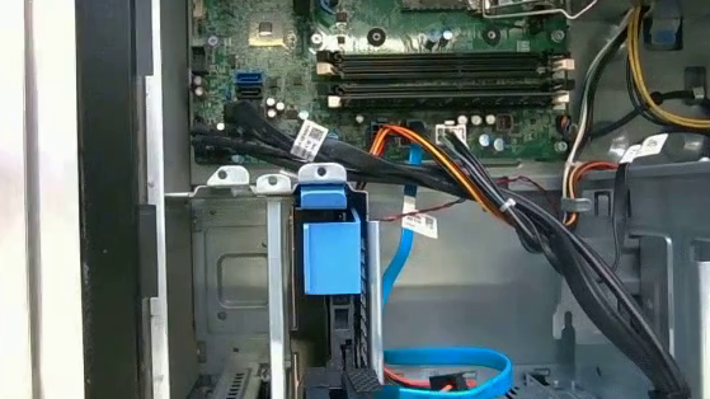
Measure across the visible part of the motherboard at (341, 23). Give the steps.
True size ≈ 24.3 cm
Edge pixels: (191, 23), (567, 23)
Apparent size = 567 − 191 = 376 px
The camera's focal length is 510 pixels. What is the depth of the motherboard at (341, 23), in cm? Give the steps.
Depth = focal length × true size / apparent size = 510 × 24.3 / 376 = 33.0 cm
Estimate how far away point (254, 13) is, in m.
0.323
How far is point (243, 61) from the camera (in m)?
0.323
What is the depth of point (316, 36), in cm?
32.1
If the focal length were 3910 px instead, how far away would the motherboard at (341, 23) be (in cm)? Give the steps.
Depth = focal length × true size / apparent size = 3910 × 24.3 / 376 = 252.7 cm
